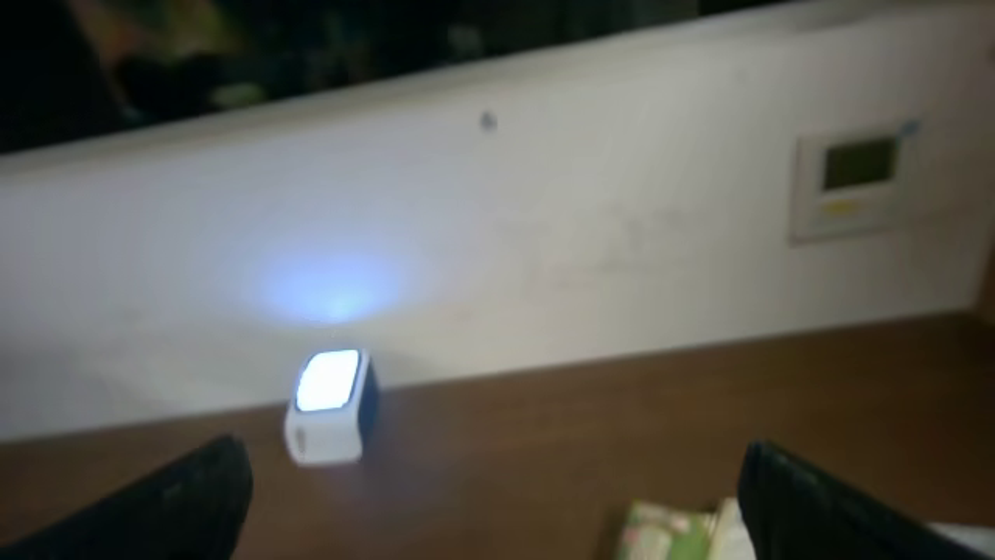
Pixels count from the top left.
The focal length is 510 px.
[request] narrower than 6 centimetres, the small wall panel at x=848, y=184? True or false?
[reply] false
[request] Which sits in front relative to the camera, the small wall panel at x=848, y=184 or the green packet at x=669, y=534?
[reply] the green packet
[request] Range to the scanner at x=325, y=408? Roughly is fine. Don't use digits.
[reply] fifty-nine centimetres
